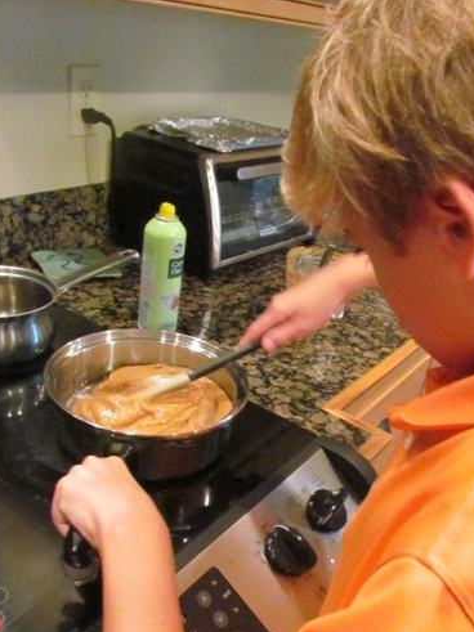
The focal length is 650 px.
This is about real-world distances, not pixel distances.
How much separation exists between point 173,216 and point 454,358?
617mm

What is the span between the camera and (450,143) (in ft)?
1.32

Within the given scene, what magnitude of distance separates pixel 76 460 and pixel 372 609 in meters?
0.47

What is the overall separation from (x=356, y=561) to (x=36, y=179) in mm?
977

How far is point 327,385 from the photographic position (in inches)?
39.9

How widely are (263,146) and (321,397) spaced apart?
0.60 metres

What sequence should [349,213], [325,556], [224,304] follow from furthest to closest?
1. [224,304]
2. [325,556]
3. [349,213]

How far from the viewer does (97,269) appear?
3.36 feet

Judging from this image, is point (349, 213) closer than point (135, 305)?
Yes

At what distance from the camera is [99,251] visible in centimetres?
132

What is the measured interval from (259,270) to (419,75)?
1.02 metres

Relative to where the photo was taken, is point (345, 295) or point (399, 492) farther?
point (345, 295)

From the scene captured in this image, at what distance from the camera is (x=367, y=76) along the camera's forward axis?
435mm

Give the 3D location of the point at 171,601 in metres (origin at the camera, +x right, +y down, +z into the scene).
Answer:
(-0.06, 0.24, 0.53)

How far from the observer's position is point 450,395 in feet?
1.49

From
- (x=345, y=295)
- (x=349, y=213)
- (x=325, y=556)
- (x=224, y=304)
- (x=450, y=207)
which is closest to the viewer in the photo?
(x=450, y=207)

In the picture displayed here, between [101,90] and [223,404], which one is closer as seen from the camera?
[223,404]

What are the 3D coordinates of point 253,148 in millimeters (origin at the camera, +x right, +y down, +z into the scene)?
(31, -329, 1311)

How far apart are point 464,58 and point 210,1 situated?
0.65 meters

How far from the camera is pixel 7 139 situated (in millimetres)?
1159

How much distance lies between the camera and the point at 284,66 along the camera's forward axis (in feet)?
5.80

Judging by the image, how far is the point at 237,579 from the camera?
65 centimetres

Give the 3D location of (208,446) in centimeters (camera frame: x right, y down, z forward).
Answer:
(-3, 15, 72)
